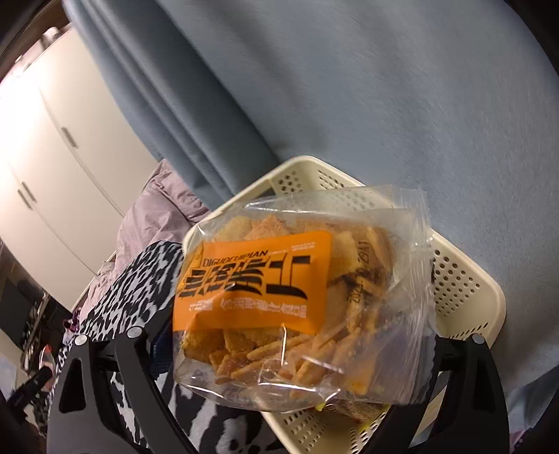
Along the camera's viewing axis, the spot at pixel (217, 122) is 0.228 m out.
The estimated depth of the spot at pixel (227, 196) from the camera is 0.305 m.
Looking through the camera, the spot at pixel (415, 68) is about 0.077 m away.
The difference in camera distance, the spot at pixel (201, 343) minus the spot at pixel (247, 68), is -0.103 m.
